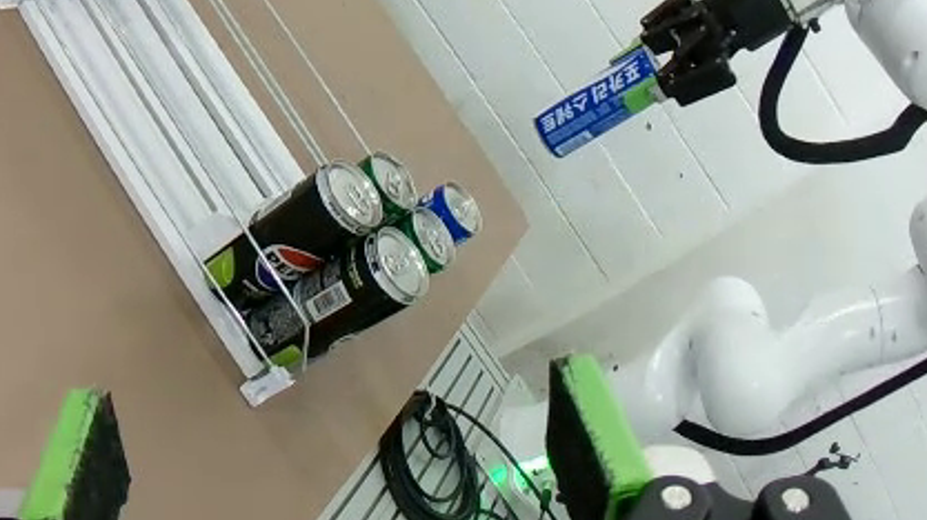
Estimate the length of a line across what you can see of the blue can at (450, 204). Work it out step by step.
Real size ≈ 5.1 cm
Edges: (435, 187), (475, 232)
Size in the image = √((475 - 435)² + (232 - 187)²) = 60 px
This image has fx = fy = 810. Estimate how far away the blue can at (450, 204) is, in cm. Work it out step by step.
Distance from the camera = focal length · real size / size in the image = 810 · 5.1 / 60 = 68.8 cm
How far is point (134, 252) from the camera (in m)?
0.563
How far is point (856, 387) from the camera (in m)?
1.844
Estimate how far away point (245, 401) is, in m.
0.564
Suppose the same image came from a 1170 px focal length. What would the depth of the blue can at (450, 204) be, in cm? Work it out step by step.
Distance from the camera = focal length · real size / size in the image = 1170 · 5.1 / 60 = 99.5 cm
